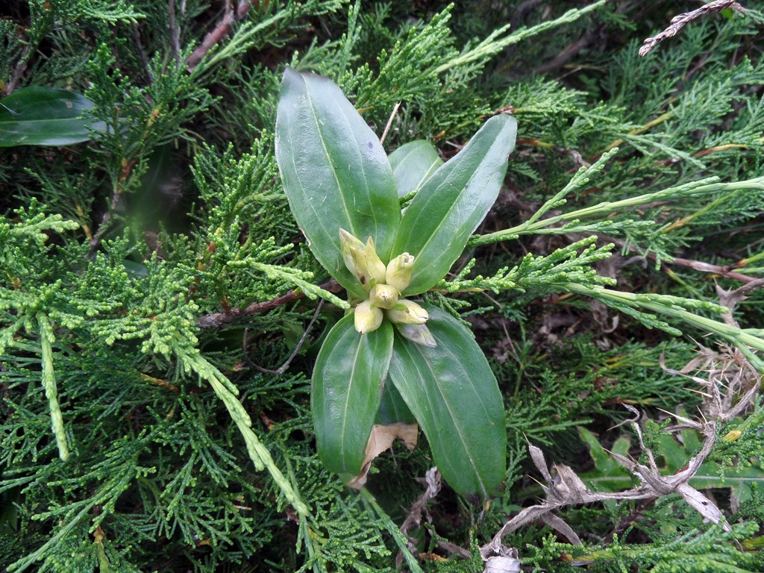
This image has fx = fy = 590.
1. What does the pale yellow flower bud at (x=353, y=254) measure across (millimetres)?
My estimate is 8 millimetres.
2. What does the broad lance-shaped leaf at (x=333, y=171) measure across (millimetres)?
My estimate is 36 millimetres.
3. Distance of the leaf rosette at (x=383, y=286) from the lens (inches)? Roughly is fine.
That's 7 inches.
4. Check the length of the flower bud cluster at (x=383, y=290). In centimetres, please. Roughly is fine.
My estimate is 5 centimetres.
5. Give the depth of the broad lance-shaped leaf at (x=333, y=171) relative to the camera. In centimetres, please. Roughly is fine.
It's 20 centimetres away.
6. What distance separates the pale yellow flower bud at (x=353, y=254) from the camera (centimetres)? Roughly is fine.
Estimated at 19 centimetres.
